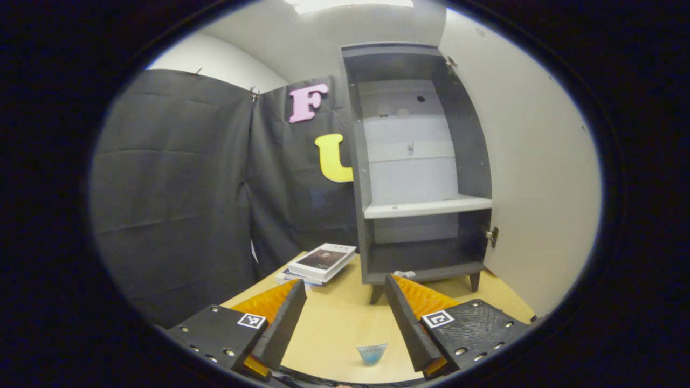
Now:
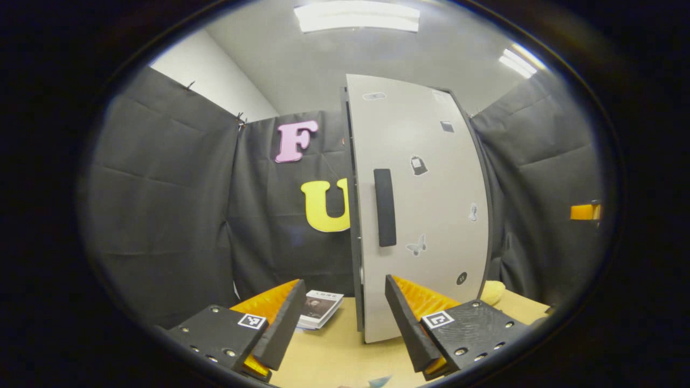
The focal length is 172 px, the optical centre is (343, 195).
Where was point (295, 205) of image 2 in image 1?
[310, 158]
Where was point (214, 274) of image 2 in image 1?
[233, 233]
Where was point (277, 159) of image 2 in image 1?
[291, 120]
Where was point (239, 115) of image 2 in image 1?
[251, 89]
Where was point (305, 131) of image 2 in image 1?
[316, 93]
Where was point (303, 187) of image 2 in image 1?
[317, 141]
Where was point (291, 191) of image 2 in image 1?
[306, 146]
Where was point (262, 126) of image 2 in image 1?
[275, 94]
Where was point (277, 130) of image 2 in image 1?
[289, 95]
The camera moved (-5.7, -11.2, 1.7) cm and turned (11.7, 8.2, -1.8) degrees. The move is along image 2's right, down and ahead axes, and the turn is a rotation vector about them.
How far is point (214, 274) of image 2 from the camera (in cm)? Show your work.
Same point in image 1: (233, 233)
Lens distortion: too large to triangulate
Depth by eye ≈ 67.4 cm
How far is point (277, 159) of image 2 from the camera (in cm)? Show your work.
Same point in image 1: (291, 120)
Lens distortion: too large to triangulate
Depth by eye ≈ 105.0 cm
